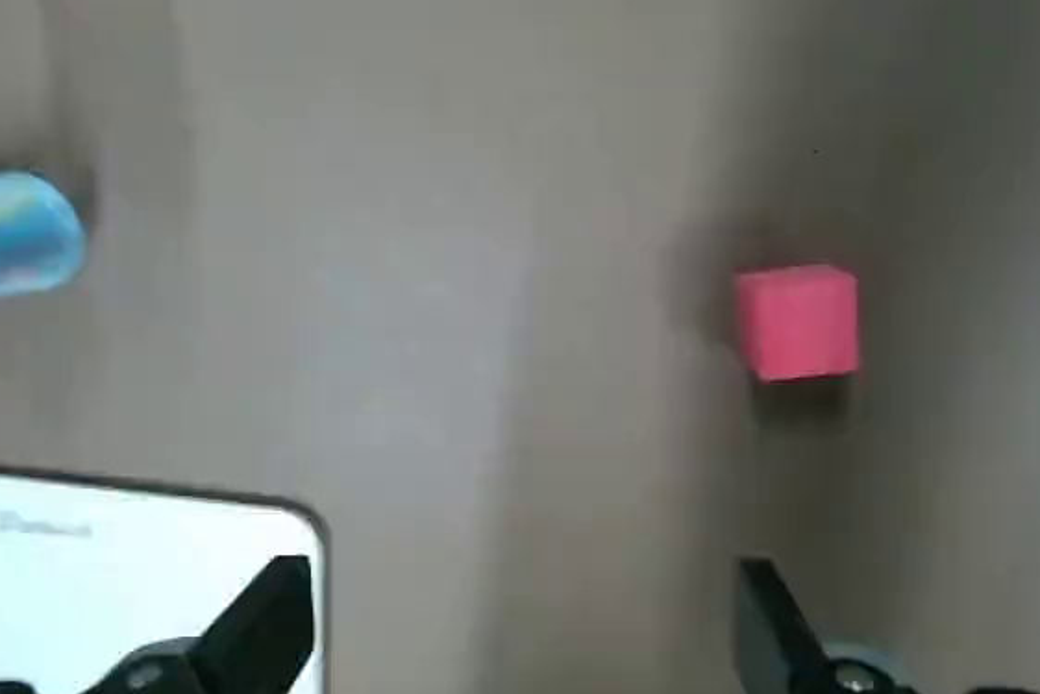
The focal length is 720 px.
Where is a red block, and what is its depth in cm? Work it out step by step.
Location: (798, 311)
Endpoints: (740, 328), (858, 317)
Size in the image = √((858 - 740)² + (328 - 317)²) = 119 px
Physical size ≈ 7.1 cm
Distance from the camera = focal length × physical size / size in the image = 720 × 7.1 / 119 = 43.0 cm
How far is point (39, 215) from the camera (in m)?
0.481
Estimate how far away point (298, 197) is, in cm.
49.4
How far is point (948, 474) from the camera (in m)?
0.517
